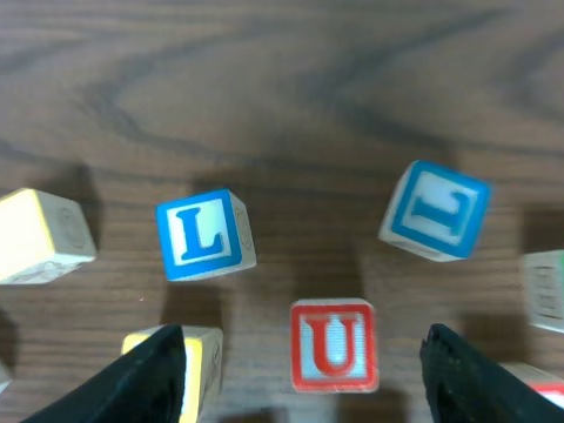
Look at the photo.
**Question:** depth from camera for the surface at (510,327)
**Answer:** 16 centimeters

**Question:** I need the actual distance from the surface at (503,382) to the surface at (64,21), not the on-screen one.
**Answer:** 25 centimeters

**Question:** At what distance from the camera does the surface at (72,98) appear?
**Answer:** 20 centimeters

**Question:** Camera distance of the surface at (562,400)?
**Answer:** 12 centimeters

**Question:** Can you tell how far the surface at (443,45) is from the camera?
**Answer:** 18 centimeters

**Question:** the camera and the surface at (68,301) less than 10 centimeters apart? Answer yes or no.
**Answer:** no

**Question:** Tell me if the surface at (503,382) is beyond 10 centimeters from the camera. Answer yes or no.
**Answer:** no

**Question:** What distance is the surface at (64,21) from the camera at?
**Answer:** 21 centimeters

